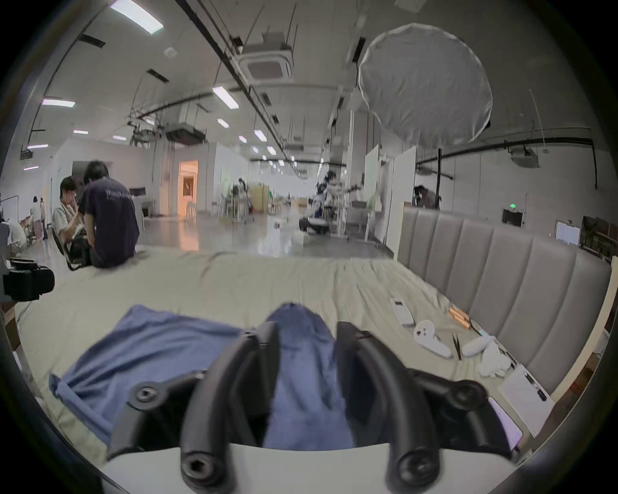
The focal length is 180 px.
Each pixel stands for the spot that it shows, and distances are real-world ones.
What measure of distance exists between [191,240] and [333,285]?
355.6 centimetres

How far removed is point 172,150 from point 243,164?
10.863 feet

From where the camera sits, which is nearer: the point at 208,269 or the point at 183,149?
the point at 208,269

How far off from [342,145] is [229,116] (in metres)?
4.777

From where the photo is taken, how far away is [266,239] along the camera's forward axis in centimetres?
362.0

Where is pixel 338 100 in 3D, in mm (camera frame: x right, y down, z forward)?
(942, -4825, 4688)

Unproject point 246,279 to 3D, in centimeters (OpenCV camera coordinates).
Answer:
(-26.1, 13.2, 72.2)

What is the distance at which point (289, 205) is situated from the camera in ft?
22.699

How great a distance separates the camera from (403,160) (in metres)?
2.557

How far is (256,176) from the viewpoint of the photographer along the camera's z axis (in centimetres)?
719.1

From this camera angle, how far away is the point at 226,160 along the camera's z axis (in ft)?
21.978

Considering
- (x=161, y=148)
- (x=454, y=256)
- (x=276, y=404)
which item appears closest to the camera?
(x=276, y=404)

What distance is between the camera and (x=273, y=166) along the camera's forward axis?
7.024 meters

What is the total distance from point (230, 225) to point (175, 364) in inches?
200.40

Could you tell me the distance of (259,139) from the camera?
677.9cm

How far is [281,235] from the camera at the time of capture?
4021mm

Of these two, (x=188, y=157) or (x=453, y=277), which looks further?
(x=188, y=157)

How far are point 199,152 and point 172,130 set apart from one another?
157.9 cm

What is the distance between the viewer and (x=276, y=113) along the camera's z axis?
6092 millimetres

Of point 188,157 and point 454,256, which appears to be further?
point 188,157

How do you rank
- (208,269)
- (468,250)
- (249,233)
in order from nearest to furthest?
(468,250), (208,269), (249,233)

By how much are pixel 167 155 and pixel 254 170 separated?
12.777 feet

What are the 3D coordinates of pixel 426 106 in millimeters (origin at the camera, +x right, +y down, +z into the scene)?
(692, -834, 713)
